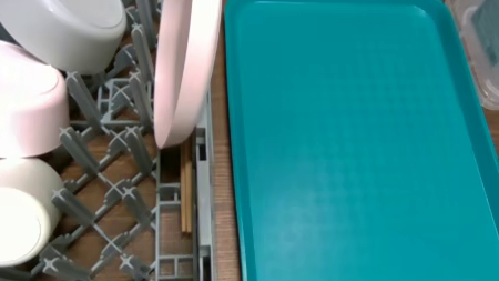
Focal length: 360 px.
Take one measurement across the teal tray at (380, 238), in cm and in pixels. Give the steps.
Actual size ≈ 30.0 cm
Edge pixels: (233, 164), (491, 142)
Apparent size = sqrt((491 - 233)^2 + (164 - 142)^2) = 259 px
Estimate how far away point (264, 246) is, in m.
0.363
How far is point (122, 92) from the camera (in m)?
0.364
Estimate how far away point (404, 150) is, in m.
0.415
